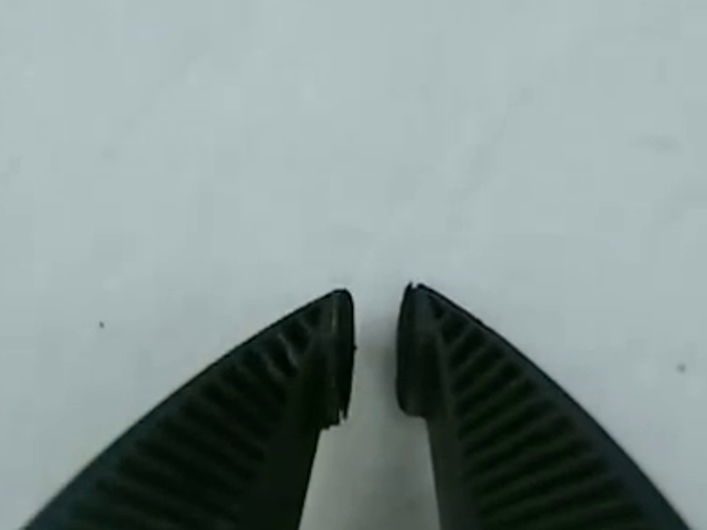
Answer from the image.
The depth at point <512, 492> is 92 mm.
The depth of point <83, 497> is 94 mm.
The image puts point <153, 429> at a depth of 102 mm.
In this image, the depth of point <107, 510> is roughly 92 mm.
The nearer to the camera, of point <521, 326> and point <326, 335>, is point <326, 335>.
The segment joining point <153, 429> and point <326, 335> has a length of 31 mm.
